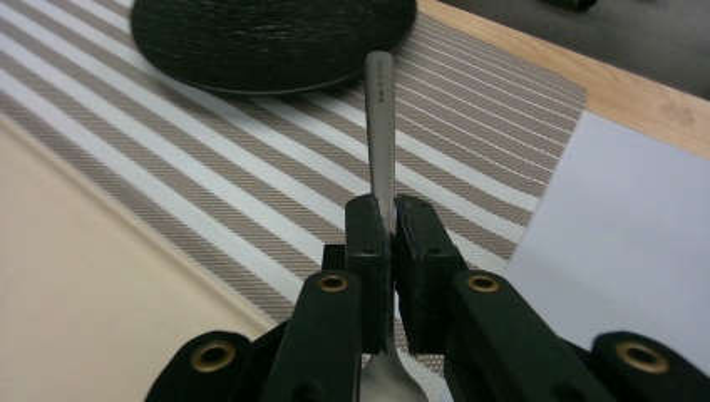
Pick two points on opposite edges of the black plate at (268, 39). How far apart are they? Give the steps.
Physical span ≈ 17.0 cm
Opposite edges: (138, 47), (394, 47)
Span in pixels = 394 - 138 = 256 px
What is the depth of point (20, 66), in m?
0.26
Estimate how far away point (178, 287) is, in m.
0.17
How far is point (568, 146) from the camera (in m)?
0.23
